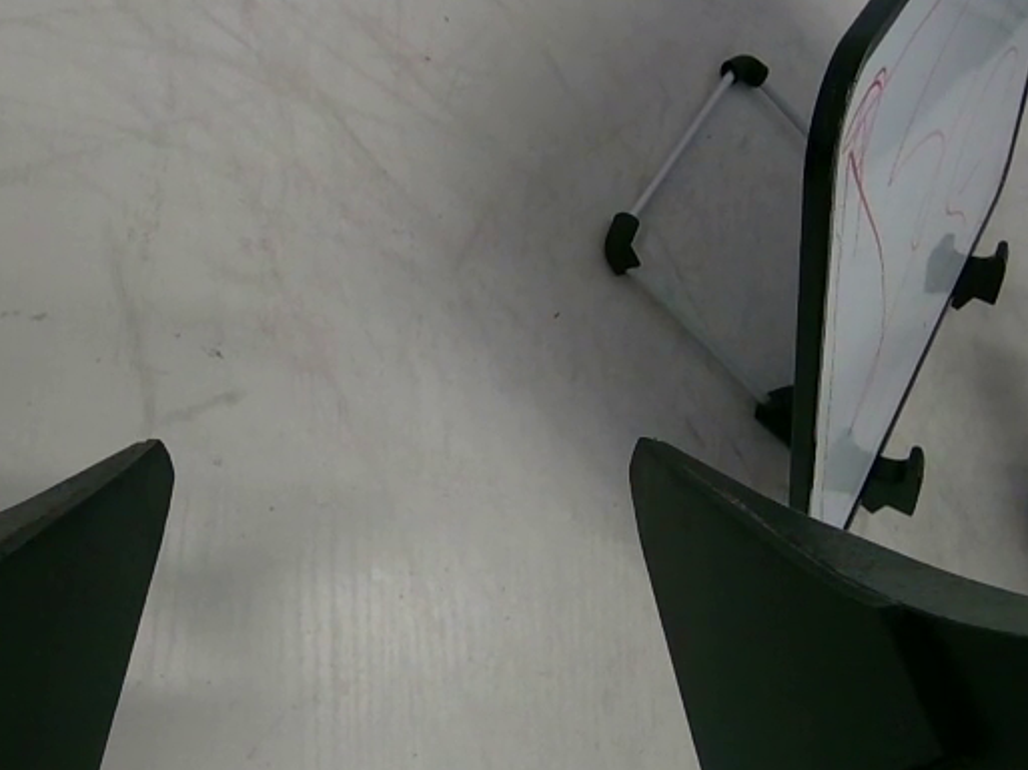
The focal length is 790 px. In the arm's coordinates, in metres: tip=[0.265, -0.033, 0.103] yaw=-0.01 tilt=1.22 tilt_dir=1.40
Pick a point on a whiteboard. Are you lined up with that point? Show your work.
Whiteboard: at (926, 85)
Going straight down, the gripper lands at: (274, 514)
Offset right in the image ≈ 0.134 m
Offset up in the image ≈ 0.102 m
Image right, in the arm's axes = (cos(yaw), sin(yaw)) = (cos(-0.01), sin(-0.01)) = (1.000, -0.010)
Image up, in the arm's axes = (-sin(yaw), cos(yaw)) = (0.010, 1.000)
Move = offset right * image right + offset up * image up = 0.134 * (1.000, -0.010) + 0.102 * (0.010, 1.000) = (0.135, 0.101) m
Target = tip + move = (0.265, -0.033) + (0.135, 0.101) = (0.400, 0.068) m
Length of the move = sqrt(0.135^2 + 0.101^2) = 0.169 m
Lined up (within 0.02 m)? 0.169 >= 0.02, so no
